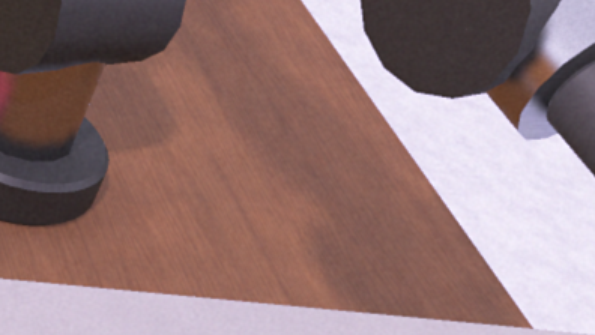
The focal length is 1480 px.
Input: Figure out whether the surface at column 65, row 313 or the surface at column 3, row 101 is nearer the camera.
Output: surface at column 65, row 313
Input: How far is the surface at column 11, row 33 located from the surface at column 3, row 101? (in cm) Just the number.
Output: 5.9
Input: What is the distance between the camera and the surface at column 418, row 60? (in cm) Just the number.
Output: 75.0
